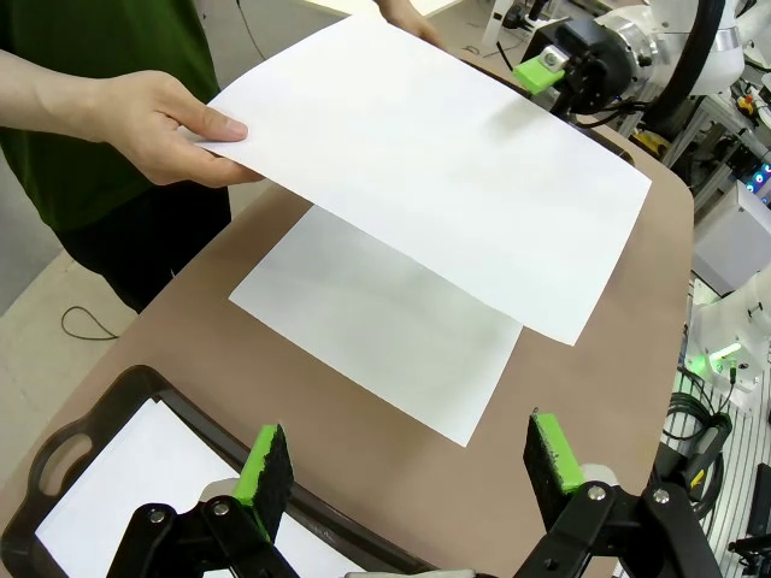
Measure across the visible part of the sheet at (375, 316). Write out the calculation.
Physical size: about 29.3 cm
Opposite edges: (269, 253), (494, 387)
Size in the image = sqrt((494 - 269)^2 + (387 - 253)^2) = 262 px
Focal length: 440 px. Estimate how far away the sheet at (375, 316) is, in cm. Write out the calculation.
Depth = focal length * physical size / size in the image = 440 * 29.3 / 262 = 49.2 cm
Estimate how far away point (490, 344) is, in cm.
47.9
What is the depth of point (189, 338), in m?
0.424
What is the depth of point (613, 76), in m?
0.299
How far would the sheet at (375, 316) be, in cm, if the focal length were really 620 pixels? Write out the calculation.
Depth = focal length * physical size / size in the image = 620 * 29.3 / 262 = 69.3 cm
